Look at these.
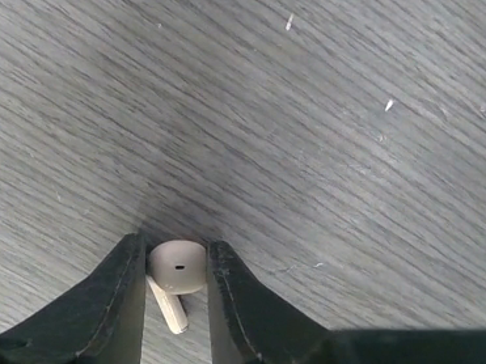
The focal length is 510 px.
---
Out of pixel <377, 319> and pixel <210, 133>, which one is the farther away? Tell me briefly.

Pixel <377, 319> is further.

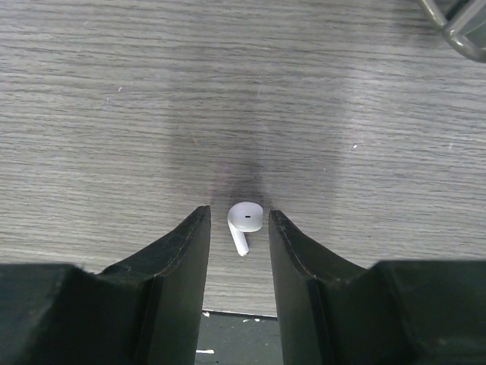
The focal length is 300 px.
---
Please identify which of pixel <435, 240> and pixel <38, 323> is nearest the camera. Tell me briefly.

Pixel <38, 323>.

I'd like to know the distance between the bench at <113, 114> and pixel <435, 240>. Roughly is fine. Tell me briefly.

176 millimeters

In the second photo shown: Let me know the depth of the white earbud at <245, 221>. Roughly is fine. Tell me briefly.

144 millimeters from the camera.

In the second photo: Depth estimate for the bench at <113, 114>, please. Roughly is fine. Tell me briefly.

Maybe 144 millimeters.

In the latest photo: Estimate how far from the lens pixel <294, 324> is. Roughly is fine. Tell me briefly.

It's roughly 78 millimeters from the lens.

